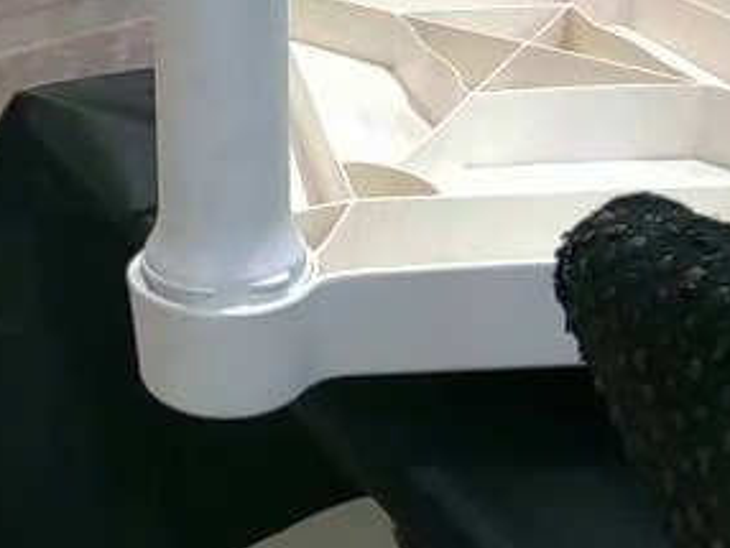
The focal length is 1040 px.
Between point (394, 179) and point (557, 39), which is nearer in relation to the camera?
point (394, 179)

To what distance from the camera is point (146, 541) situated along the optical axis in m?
0.774

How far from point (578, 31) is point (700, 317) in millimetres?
529

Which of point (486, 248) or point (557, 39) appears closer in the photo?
point (486, 248)

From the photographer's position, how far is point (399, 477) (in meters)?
0.326

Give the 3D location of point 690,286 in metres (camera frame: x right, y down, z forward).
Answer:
(0.026, 0.001, 0.091)

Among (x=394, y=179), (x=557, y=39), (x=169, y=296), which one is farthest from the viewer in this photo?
(x=557, y=39)

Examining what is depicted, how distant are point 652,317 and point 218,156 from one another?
0.654ft

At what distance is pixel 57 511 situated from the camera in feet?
2.385

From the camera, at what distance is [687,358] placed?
8.9 centimetres

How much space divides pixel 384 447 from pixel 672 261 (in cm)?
24.6

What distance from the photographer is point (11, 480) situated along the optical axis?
2.332ft

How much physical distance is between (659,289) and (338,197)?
0.266 meters

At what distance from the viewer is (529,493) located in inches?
12.28

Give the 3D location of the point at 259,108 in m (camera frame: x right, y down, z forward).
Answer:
(-0.028, -0.045, 0.279)

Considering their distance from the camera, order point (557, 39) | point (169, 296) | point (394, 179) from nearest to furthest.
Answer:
point (169, 296)
point (394, 179)
point (557, 39)

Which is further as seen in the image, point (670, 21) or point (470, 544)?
point (670, 21)

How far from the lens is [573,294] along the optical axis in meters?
0.111

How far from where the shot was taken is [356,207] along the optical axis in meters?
0.314

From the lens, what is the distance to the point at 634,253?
0.100 m

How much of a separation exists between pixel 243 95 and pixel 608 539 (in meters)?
0.152

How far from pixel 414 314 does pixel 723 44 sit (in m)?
0.337

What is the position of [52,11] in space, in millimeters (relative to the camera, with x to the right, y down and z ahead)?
(-332, -282, 1070)
